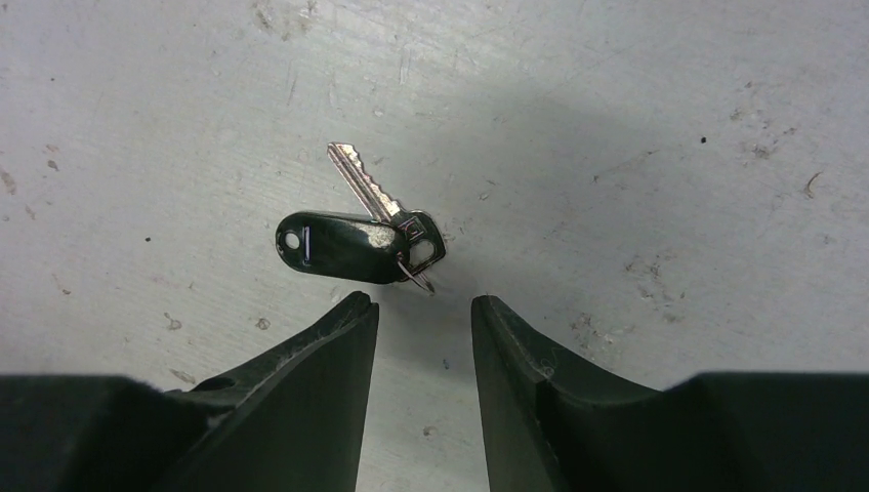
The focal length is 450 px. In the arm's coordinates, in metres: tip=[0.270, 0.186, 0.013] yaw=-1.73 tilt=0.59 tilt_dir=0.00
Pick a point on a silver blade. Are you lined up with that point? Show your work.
Silver blade: at (378, 202)
Going straight down, the gripper lands at: (425, 287)
Gap right in the picture ≈ -0.016 m
Gap up in the picture ≈ 0.031 m
Picture right, in the arm's axes = (cos(yaw), sin(yaw)) = (cos(-1.73), sin(-1.73)) = (-0.159, -0.987)
Picture up, in the arm's axes = (-sin(yaw), cos(yaw)) = (0.987, -0.159)
Move = gap right · picture right + gap up · picture up = -0.016 · (-0.159, -0.987) + 0.031 · (0.987, -0.159) = (0.033, 0.011) m
Target = tip + move = (0.270, 0.186) + (0.033, 0.011) = (0.303, 0.197) m
Length of the move = √(0.033² + 0.011²) = 0.035 m
Lined up (within 0.02 m)? 0.035 ≥ 0.02, so no
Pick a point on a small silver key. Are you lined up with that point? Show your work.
Small silver key: at (414, 222)
Going straight down, the gripper lands at: (425, 287)
Gap right in the picture ≈ -0.004 m
Gap up in the picture ≈ 0.024 m
Picture right, in the arm's axes = (cos(yaw), sin(yaw)) = (cos(-1.73), sin(-1.73)) = (-0.159, -0.987)
Picture up, in the arm's axes = (-sin(yaw), cos(yaw)) = (0.987, -0.159)
Move = gap right · picture right + gap up · picture up = -0.004 · (-0.159, -0.987) + 0.024 · (0.987, -0.159) = (0.024, 0.000) m
Target = tip + move = (0.270, 0.186) + (0.024, 0.000) = (0.294, 0.186) m
Length of the move = √(0.024² + 0.000²) = 0.024 m
Lined up (within 0.02 m)? 0.024 ≥ 0.02, so no
